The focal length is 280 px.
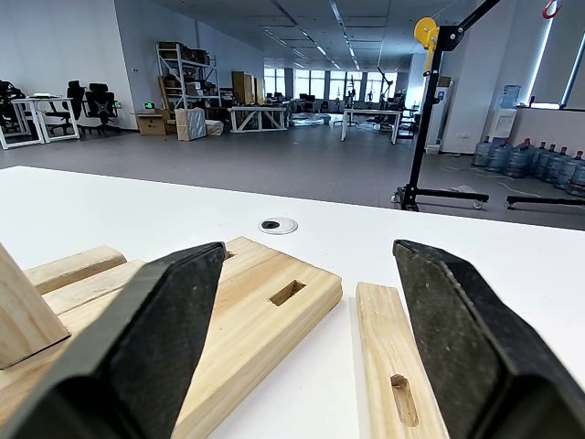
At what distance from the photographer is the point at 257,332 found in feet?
0.602

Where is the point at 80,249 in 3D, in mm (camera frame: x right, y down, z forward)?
(-262, 19, 329)

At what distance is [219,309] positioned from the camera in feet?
0.664

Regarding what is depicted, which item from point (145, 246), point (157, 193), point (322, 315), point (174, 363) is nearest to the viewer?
point (174, 363)

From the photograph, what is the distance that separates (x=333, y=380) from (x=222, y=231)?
10.17 inches

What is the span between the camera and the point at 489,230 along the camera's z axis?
1.325 ft

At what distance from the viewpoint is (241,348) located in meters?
0.171

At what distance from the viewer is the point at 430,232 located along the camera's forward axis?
1.293 ft

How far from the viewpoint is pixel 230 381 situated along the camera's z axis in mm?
156

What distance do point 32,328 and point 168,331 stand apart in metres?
0.173

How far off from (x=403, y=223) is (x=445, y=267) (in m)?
0.373

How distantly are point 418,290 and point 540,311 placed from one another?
0.257 meters

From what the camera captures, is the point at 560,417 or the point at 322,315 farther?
the point at 322,315

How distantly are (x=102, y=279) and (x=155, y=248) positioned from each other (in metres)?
0.090

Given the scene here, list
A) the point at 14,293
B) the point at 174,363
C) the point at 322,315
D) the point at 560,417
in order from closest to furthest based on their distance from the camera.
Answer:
the point at 560,417, the point at 174,363, the point at 14,293, the point at 322,315

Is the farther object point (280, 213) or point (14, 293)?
point (280, 213)

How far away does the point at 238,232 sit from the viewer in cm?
38.2

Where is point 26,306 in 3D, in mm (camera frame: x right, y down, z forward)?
(-166, 44, 166)

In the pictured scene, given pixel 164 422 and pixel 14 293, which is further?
pixel 14 293

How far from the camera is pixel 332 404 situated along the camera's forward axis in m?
0.171

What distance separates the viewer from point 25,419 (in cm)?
4.1

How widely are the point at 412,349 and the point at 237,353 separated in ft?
0.365

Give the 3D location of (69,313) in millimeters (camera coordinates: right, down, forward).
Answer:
(-179, 62, 213)
